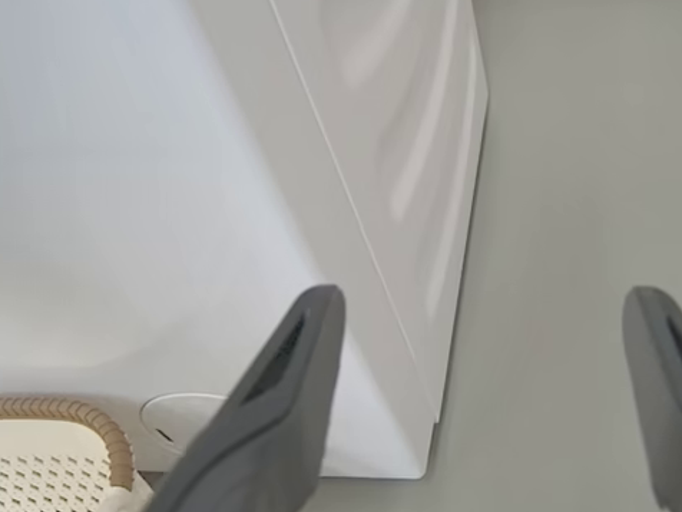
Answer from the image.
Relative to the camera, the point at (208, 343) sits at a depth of 38.2 centimetres.
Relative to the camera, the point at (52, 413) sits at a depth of 44.9 centimetres.
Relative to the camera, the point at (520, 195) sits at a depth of 66.1 centimetres.
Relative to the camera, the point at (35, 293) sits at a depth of 38.0 centimetres.
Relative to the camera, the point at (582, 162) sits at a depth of 66.8 centimetres.
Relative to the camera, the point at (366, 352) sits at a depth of 37.0 centimetres.
